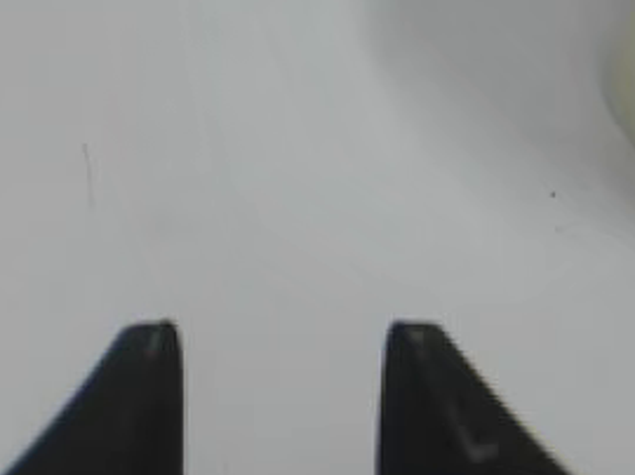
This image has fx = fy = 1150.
Figure out the depth difference between point [549, 285] and the closer point [506, 469]
[cm] A rough figure will do.

36

How much distance lies between point [27, 215] and point [549, 285], point to point, in cm? A rough figure will do.

21

Along the camera's depth axis, how much farther is point [626, 224] than point [71, 445], in cm? A rough figure will do.

38

What distance separates point [27, 215] from the camera, in cm? A rough figure will do.

47

Find the depth of point [41, 360]. [cm] A rough figure will do.

42

